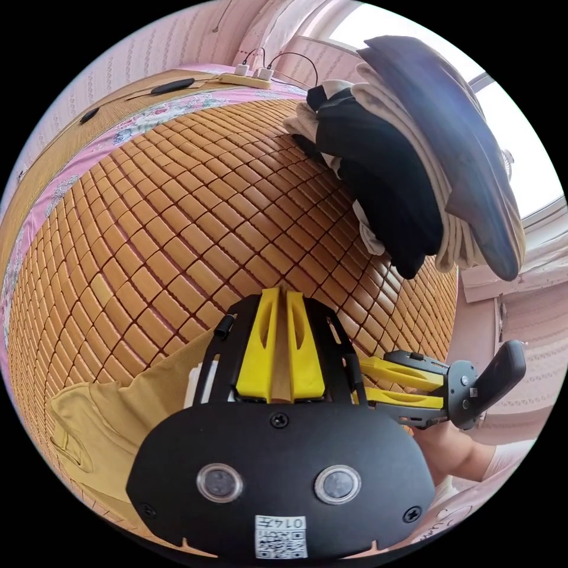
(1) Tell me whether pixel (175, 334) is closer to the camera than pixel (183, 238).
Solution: yes
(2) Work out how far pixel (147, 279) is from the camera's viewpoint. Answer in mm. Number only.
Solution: 136
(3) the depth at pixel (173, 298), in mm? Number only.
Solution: 144
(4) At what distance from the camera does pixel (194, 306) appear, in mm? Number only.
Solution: 150
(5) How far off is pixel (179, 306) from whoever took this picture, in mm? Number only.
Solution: 145
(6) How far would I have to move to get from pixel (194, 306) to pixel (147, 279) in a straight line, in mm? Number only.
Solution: 61
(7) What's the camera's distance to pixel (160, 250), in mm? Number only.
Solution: 147
